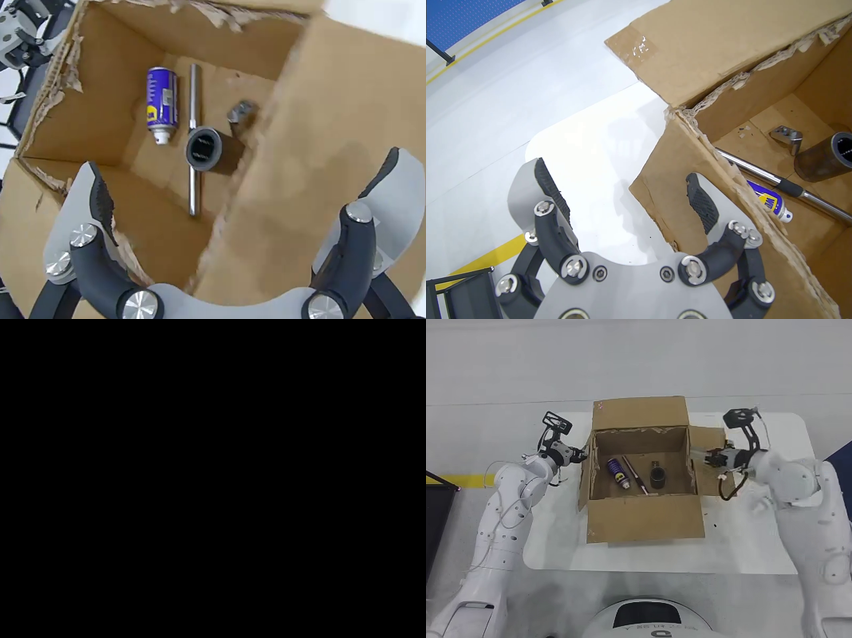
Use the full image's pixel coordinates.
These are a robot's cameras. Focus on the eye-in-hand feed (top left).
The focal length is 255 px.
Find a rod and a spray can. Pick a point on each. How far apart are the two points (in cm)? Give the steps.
Rod: at (193, 184), depth ≈ 35.9 cm
Spray can: at (160, 101), depth ≈ 36.9 cm
Gap across the image ≈ 12.9 cm
Depth gap = 36.9 − 35.9 = 1.0 cm
Straight-line distance = √(gap across the image² + depth gap²) = √(12.9² + 1.0²) = 12.9 cm
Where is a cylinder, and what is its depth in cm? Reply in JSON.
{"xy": [203, 150], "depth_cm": 30.9}
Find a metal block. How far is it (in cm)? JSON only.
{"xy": [239, 112], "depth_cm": 33.3}
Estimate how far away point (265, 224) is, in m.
0.161
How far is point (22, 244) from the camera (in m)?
0.258
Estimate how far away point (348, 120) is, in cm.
15.0
